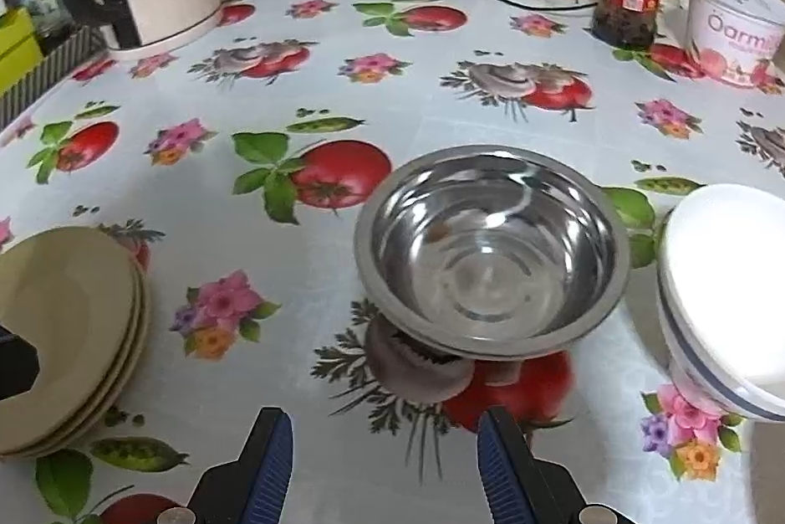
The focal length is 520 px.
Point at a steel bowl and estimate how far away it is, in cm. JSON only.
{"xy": [490, 252], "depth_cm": 27.5}
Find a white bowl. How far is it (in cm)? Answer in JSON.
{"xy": [759, 290], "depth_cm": 19.4}
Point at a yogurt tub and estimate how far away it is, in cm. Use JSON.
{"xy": [736, 22], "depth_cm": 32.2}
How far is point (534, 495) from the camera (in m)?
0.08
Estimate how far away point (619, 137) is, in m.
0.33
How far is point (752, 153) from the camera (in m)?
0.31
